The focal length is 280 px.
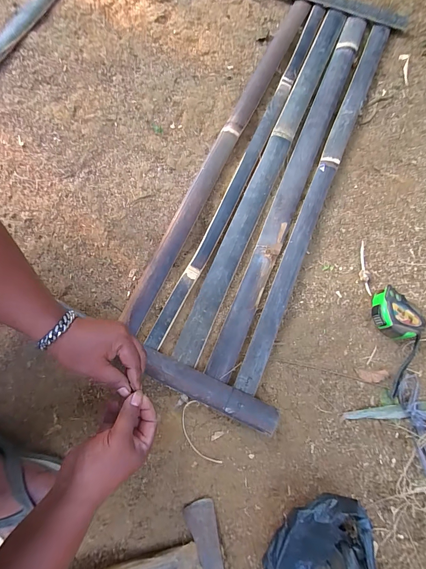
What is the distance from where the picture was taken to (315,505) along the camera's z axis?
38.8cm

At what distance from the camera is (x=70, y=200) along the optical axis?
21.02 inches

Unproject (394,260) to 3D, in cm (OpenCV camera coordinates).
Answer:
(32.9, -4.4, 50.7)

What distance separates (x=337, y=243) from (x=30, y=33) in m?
0.815

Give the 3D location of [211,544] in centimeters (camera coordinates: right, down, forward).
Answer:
(-0.2, 36.7, 39.4)

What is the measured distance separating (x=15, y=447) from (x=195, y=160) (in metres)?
0.583

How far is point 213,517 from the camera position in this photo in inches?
16.08

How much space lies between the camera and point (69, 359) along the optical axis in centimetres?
34.2

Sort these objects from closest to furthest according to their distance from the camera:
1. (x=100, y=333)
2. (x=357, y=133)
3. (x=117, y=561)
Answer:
1. (x=100, y=333)
2. (x=117, y=561)
3. (x=357, y=133)

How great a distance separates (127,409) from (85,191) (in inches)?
16.09

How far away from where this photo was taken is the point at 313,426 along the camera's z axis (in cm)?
44.9

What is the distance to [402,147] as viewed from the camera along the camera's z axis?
1.860 feet

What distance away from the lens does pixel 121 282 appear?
502mm

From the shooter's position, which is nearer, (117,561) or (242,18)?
(117,561)

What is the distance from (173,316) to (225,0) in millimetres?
762

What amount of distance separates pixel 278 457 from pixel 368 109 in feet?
2.254

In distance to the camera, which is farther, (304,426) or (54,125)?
(54,125)

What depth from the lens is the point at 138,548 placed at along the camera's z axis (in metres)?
0.412

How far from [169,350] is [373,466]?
36.6 centimetres

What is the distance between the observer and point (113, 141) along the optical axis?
1.859ft

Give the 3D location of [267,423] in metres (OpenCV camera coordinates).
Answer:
(0.084, 0.212, 0.426)

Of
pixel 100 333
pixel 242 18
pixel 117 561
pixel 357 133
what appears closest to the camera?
pixel 100 333

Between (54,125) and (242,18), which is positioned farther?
(242,18)
